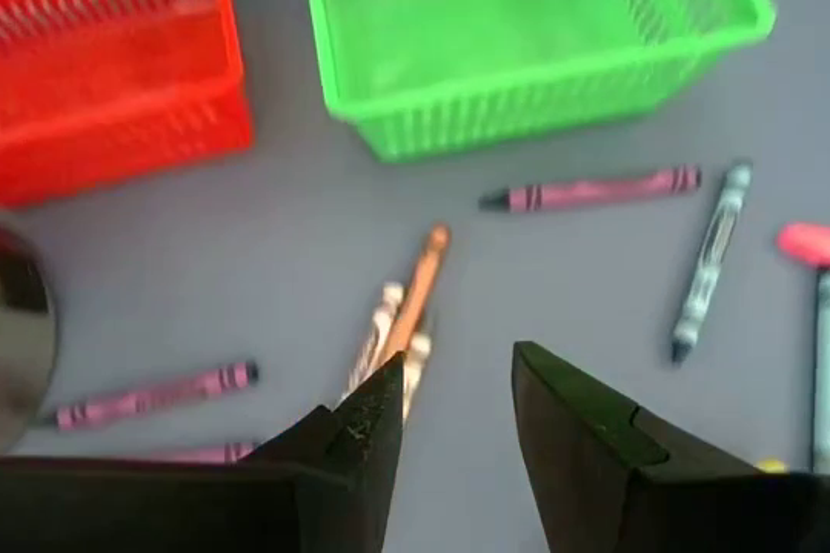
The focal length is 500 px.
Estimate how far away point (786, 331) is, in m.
0.191
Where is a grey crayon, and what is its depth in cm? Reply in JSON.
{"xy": [723, 223], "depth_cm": 19.6}
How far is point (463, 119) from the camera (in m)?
0.184
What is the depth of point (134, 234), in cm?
21.9
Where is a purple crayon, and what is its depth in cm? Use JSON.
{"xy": [675, 182], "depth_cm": 20.3}
